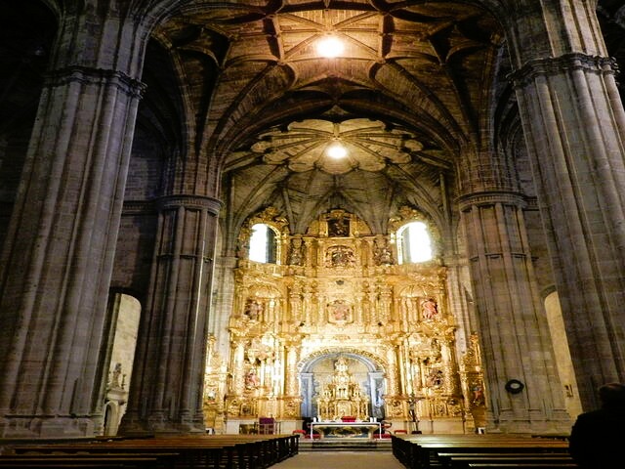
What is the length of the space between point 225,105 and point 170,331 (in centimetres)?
895

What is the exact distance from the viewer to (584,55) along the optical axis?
1029 centimetres

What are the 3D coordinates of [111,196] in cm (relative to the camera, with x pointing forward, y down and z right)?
(1031, -78, -414)

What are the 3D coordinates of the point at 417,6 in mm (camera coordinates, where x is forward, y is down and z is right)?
(16016, -7303, 3362)

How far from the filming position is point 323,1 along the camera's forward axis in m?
16.1

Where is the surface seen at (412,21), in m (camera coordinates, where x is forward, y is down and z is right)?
(16.67, -7.08, 3.34)

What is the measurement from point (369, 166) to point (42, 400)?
22.5 m

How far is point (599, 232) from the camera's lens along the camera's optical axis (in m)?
8.97

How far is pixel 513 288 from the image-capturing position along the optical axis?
1647 centimetres

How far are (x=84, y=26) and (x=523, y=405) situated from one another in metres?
15.6

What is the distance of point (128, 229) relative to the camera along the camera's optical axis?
741 inches

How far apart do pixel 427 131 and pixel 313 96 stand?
5.06m

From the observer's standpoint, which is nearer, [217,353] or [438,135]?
[438,135]

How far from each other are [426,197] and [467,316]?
22.8ft

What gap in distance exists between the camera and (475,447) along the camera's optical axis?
21.6 ft

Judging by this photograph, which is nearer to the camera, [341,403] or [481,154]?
[481,154]

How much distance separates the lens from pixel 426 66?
18625 mm

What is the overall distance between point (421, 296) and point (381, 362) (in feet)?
13.9

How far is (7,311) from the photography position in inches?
353

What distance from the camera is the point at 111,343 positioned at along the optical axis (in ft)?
60.8

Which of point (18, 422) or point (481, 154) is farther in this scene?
point (481, 154)

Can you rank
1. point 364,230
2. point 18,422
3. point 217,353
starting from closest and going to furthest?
1. point 18,422
2. point 217,353
3. point 364,230

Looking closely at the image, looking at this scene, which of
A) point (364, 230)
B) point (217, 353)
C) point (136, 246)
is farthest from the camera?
point (364, 230)
